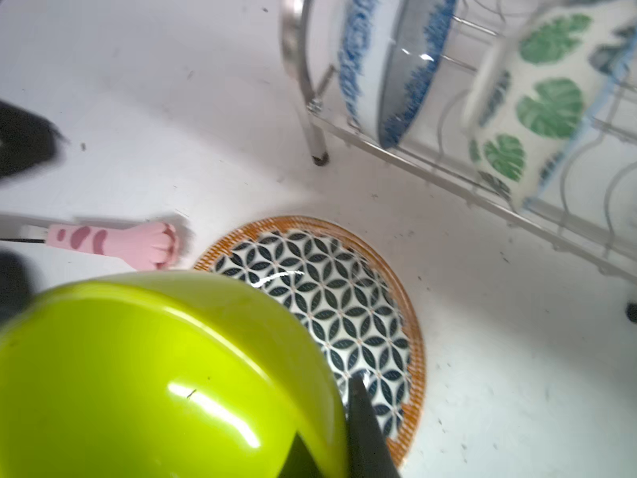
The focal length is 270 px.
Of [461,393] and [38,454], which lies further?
[461,393]

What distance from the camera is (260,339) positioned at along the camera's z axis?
0.212 ft

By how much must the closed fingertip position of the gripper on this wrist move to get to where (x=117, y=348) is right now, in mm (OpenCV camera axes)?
(-78, -13, 8)

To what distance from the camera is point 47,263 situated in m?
0.30

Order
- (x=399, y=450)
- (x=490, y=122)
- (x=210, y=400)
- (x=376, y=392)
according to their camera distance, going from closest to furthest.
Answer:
(x=210, y=400), (x=490, y=122), (x=399, y=450), (x=376, y=392)

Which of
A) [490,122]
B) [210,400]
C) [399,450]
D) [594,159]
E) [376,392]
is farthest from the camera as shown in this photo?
[594,159]

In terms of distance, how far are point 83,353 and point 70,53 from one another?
40.2 cm

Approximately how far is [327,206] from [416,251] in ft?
0.31

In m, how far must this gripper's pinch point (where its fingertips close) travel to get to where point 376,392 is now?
0.13

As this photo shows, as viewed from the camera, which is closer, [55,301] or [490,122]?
[55,301]

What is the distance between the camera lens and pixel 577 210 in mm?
228

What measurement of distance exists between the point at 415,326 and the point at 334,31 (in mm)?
182

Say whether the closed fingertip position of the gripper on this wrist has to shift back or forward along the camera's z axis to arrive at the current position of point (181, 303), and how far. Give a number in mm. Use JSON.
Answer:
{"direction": "back", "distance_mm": 32}

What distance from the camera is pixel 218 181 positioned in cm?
28.4

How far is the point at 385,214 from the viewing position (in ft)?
0.83

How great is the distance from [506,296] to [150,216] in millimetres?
351

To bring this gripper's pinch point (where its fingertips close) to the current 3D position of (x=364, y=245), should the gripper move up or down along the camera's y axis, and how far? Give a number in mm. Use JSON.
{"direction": "up", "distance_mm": 45}

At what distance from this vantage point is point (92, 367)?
3.93 inches

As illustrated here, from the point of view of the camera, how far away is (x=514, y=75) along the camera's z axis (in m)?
0.12

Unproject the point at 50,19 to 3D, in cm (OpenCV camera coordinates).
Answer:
(-32.5, -25.1, 35.0)

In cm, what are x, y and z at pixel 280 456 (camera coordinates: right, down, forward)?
(-1.4, 8.0, 10.8)

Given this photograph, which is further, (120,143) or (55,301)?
(120,143)

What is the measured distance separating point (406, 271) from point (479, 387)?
0.355ft

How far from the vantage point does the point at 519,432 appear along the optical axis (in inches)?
8.27

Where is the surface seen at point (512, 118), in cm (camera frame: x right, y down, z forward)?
(9.8, -5.7, 12.7)

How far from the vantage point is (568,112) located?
0.11m

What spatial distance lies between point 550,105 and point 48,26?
52.6 cm
